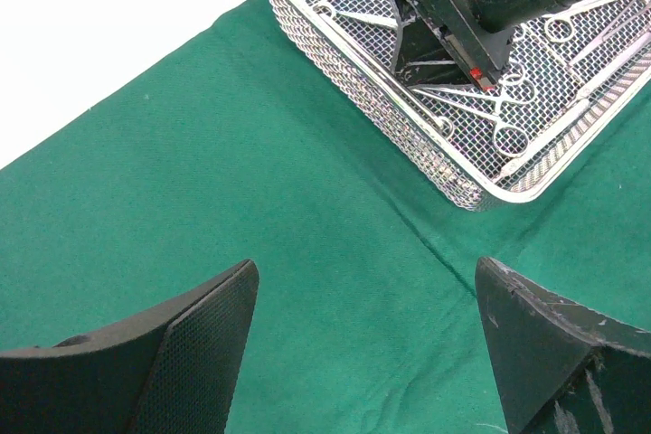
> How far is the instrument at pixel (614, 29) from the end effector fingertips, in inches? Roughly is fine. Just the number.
14
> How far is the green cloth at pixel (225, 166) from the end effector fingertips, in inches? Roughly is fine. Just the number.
7
